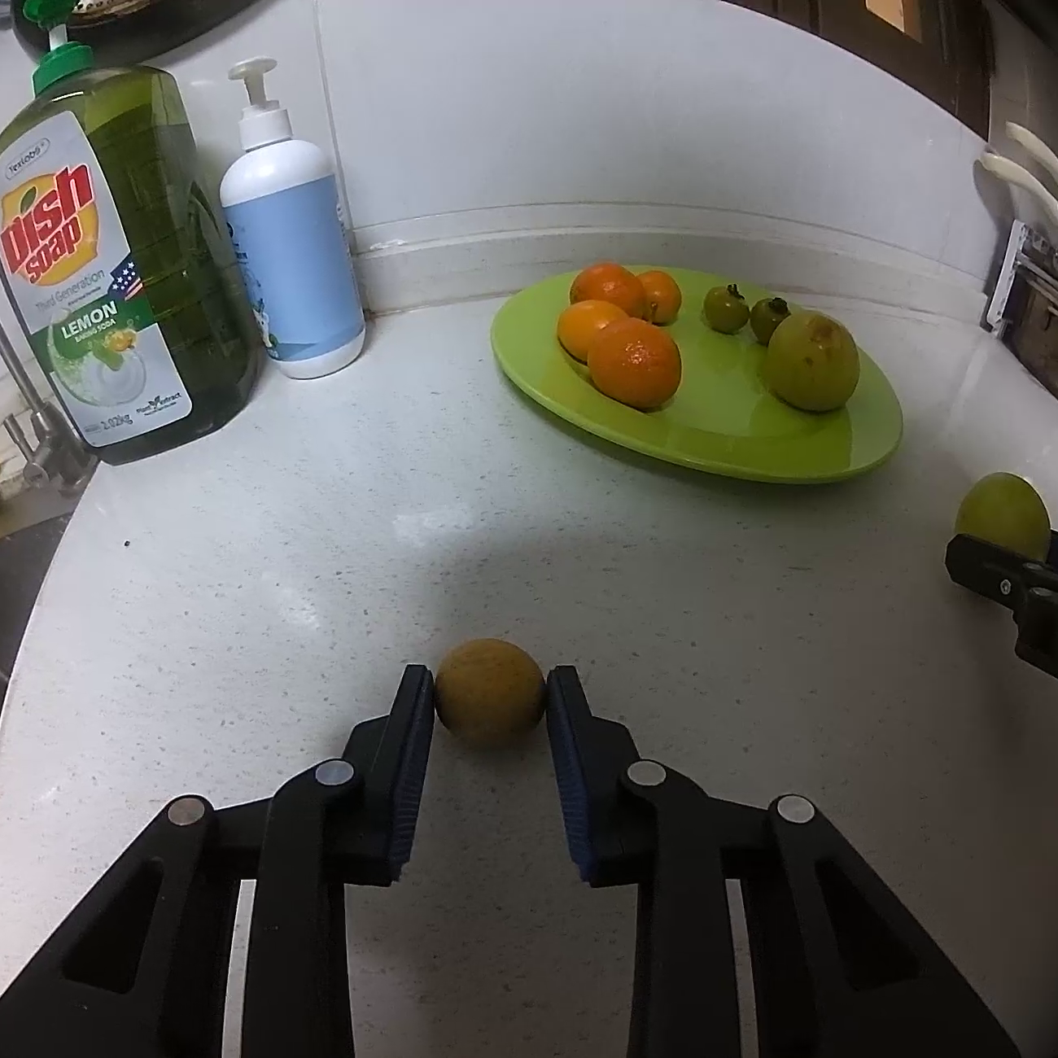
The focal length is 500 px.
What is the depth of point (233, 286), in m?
0.230
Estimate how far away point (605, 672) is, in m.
0.136
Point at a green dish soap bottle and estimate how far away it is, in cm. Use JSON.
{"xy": [111, 277], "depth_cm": 15.0}
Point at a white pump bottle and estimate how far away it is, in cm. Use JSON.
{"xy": [295, 245], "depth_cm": 19.4}
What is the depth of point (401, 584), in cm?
16.1
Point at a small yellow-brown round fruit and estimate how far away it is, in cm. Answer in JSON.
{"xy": [490, 705], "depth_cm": 11.1}
